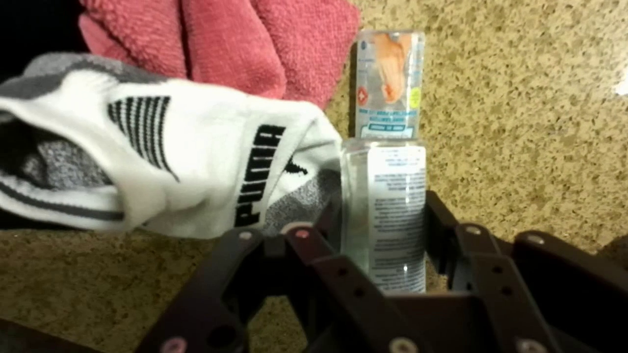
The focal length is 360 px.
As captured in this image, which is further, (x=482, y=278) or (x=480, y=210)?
(x=480, y=210)

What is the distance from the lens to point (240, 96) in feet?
0.487

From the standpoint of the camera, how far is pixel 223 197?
0.159m

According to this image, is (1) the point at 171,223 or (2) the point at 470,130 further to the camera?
(2) the point at 470,130

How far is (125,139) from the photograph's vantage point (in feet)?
0.407

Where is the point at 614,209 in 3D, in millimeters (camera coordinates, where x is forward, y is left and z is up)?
(255, -212, -23)

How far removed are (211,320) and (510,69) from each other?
22.0 centimetres

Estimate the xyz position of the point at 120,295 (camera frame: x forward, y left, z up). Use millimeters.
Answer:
(239, 130, -79)

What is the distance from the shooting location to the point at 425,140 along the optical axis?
22.7 cm

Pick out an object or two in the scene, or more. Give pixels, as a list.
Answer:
- clear bottle [392, 186]

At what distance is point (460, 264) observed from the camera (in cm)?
12.2

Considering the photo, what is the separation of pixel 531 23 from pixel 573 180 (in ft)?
0.360

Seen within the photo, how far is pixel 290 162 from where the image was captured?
8.40 inches

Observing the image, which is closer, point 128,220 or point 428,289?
point 128,220

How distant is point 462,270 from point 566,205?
183mm

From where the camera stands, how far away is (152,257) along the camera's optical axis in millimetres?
232

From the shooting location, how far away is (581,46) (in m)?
0.219

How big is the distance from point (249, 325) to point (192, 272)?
0.057 m
